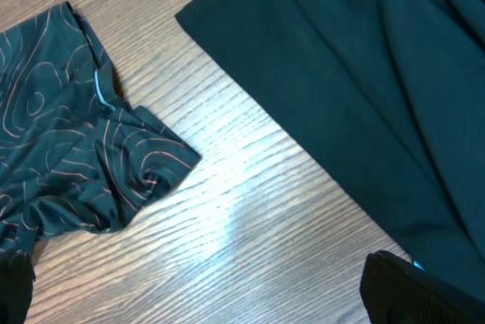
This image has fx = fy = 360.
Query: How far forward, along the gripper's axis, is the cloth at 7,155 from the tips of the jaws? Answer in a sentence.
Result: The approach depth from the fingertips to the cloth at 7,155 is about 0.26 m.
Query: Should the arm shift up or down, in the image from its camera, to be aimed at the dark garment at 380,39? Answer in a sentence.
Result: Aiming the end effector at the dark garment at 380,39 requires, in the camera image, a move up.
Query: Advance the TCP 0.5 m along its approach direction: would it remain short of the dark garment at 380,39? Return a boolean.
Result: false
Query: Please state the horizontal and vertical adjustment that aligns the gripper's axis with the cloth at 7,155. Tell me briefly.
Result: Shift 0.20 m to the left and 0.10 m down.
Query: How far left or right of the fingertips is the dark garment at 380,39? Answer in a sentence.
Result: The off-center distance of the dark garment at 380,39 from the gripper centerline is 0.15 m to the right.
